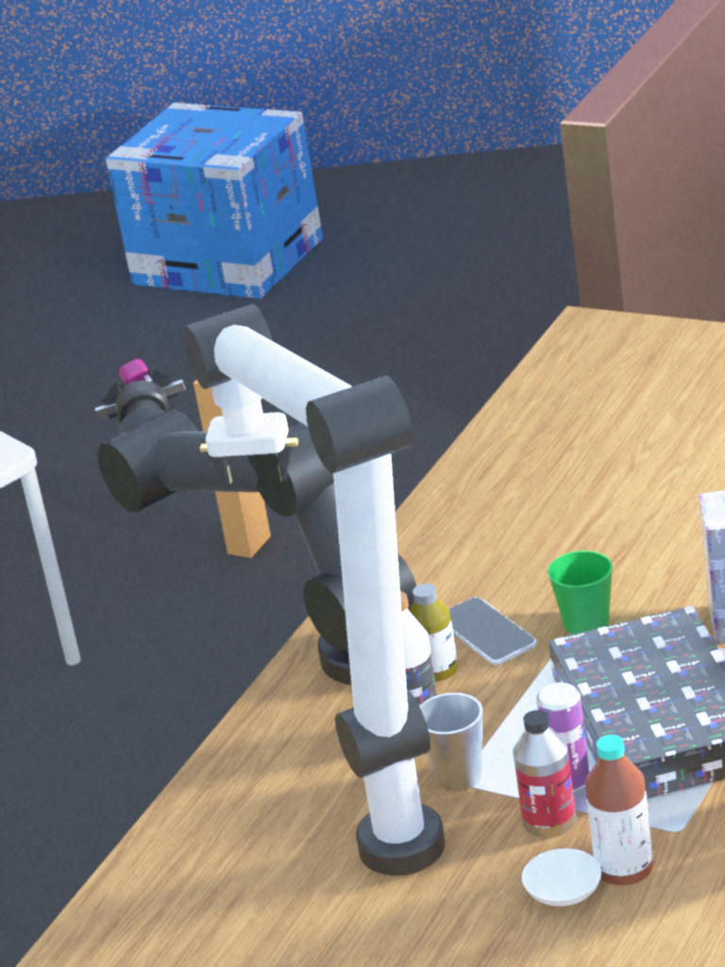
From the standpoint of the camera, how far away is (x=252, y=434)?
10.405 feet

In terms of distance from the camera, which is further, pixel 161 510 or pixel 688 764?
pixel 161 510

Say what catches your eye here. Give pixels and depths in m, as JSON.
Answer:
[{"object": "cup", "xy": [581, 589], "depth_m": 3.420}, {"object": "bowl", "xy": [562, 876], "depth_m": 3.059}]

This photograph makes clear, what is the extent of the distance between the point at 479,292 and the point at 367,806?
2940 millimetres

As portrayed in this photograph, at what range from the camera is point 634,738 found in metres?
3.173

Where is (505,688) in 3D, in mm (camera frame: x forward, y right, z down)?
(3399, 187, 268)

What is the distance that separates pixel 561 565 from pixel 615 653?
0.655 ft

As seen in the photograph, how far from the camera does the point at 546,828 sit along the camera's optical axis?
10.243 ft

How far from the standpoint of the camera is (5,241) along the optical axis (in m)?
6.645

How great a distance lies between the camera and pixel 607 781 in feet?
9.752

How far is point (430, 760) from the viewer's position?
321.9 centimetres

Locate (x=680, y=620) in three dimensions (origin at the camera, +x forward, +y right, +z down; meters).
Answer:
(3.371, 0.411, 0.178)

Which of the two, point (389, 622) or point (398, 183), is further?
point (398, 183)

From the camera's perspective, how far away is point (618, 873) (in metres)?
3.029

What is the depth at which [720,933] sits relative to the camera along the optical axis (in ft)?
9.658

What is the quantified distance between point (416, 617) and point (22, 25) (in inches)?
141.55

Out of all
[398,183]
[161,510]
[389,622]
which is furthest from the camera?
[398,183]

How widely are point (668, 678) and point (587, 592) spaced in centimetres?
20.6
